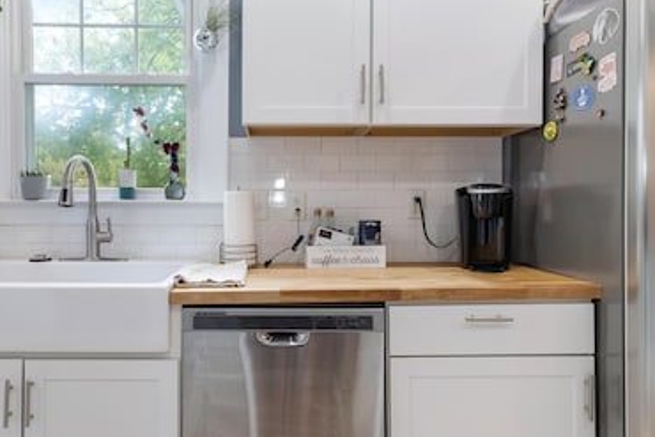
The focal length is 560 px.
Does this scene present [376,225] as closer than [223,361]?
No

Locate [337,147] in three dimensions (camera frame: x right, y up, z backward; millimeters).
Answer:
(33, 293, -2309)

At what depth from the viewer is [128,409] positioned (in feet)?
5.12

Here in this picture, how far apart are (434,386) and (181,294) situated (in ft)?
2.57

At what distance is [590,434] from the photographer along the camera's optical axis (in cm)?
170

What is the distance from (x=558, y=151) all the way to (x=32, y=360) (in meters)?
1.77

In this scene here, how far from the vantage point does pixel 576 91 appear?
181cm

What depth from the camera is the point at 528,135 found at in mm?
2170

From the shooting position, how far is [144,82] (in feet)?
7.37

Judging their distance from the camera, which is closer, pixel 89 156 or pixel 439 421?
pixel 439 421

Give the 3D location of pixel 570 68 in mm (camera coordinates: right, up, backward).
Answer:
(769, 481, -1850)

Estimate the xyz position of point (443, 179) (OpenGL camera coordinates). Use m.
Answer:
(0.47, 0.16, -2.35)

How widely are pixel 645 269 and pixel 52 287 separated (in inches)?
62.8

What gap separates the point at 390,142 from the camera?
2.33 metres

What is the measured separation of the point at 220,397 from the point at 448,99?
125 centimetres

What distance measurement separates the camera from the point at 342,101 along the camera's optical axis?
1.95 metres

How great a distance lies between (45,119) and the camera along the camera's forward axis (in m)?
2.23

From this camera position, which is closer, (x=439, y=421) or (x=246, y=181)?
(x=439, y=421)

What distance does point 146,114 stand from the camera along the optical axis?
2271 millimetres

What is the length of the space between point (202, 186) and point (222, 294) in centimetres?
77

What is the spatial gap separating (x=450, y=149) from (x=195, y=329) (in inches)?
51.8
